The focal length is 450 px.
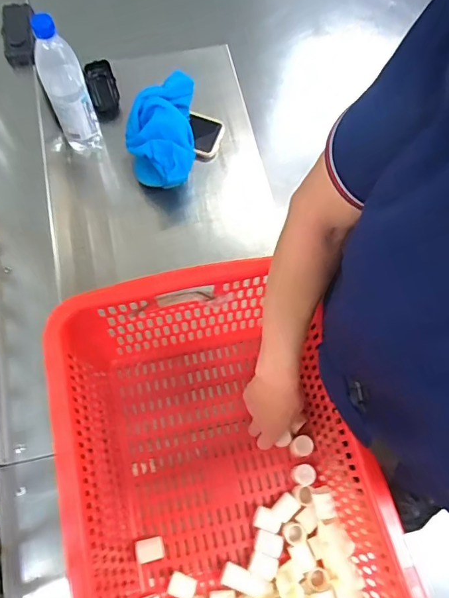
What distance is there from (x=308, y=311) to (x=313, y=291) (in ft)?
0.10

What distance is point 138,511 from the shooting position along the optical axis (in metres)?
0.63

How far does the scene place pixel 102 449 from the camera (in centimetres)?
58.9

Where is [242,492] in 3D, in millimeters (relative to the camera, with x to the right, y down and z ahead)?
(25, 282, 643)

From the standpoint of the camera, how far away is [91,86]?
0.88 m

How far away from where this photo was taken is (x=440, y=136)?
238 mm

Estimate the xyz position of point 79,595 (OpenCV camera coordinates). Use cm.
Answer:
(-14.9, 30.6, 45.0)

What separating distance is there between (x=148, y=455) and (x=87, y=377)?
161 mm

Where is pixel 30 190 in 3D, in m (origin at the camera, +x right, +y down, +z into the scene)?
(-0.333, -0.185, 0.765)

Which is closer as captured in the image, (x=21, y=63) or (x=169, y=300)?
(x=169, y=300)

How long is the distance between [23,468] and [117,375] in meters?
0.21

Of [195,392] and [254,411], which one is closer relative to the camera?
[254,411]

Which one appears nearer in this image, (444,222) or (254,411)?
(444,222)

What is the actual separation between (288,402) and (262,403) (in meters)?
0.03

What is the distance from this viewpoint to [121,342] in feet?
2.17

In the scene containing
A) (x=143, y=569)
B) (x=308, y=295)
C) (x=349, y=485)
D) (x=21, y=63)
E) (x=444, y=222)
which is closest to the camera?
(x=444, y=222)

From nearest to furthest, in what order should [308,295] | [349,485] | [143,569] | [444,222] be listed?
[444,222], [308,295], [349,485], [143,569]

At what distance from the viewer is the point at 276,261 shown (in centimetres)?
48.7

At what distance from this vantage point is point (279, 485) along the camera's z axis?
65.1 cm

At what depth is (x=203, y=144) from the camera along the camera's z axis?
0.83 meters

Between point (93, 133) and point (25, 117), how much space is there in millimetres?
113

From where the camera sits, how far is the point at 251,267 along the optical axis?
582 mm

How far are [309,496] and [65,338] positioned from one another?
407 millimetres
